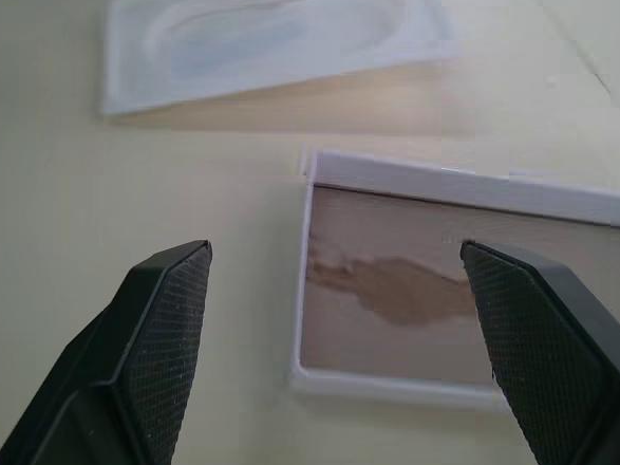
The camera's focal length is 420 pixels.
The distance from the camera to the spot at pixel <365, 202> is 18 cm.
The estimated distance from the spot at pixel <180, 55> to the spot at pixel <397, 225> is 15 cm.
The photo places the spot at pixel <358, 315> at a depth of 15 cm.
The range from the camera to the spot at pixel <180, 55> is 22 cm.
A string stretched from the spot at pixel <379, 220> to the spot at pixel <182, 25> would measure 16 cm.
